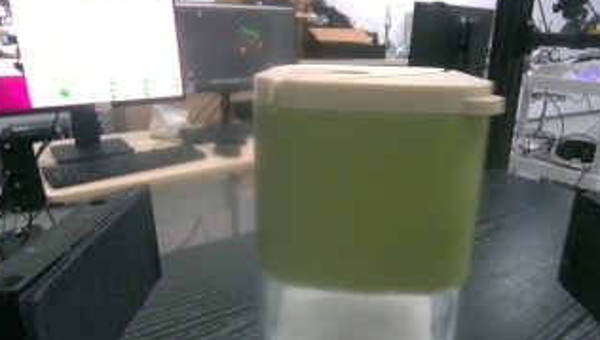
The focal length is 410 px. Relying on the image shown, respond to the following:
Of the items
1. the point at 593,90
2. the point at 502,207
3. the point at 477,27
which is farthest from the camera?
the point at 477,27

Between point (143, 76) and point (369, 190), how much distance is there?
54.17 inches

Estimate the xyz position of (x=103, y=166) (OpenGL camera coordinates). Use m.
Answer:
(-0.555, 0.011, -1.186)

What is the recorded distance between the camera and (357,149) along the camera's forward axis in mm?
94

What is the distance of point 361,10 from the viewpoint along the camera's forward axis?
3.135 meters

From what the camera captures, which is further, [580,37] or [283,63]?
[283,63]

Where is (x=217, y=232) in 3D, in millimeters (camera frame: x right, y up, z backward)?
(-279, -213, -1414)

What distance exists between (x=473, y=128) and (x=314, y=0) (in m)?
3.101

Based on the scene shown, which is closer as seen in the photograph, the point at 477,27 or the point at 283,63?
the point at 283,63

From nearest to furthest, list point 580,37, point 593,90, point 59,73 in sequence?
point 580,37 < point 59,73 < point 593,90

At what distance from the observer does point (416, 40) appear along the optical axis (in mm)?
1811

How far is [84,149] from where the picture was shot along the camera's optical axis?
1.337m

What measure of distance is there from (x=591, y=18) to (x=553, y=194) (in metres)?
0.577

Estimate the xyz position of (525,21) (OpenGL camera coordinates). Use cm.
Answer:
(68.7, 45.2, -122.4)

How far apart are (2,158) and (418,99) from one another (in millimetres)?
2698

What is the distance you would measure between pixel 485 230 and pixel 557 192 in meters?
0.325

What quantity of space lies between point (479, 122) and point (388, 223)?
3.2 centimetres

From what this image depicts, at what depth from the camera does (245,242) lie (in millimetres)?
722

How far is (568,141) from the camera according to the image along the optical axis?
5.404ft

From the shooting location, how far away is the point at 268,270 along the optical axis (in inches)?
4.42

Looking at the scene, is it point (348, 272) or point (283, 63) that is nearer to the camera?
point (348, 272)

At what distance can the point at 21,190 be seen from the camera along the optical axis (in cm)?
230.9

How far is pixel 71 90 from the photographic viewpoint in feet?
4.042
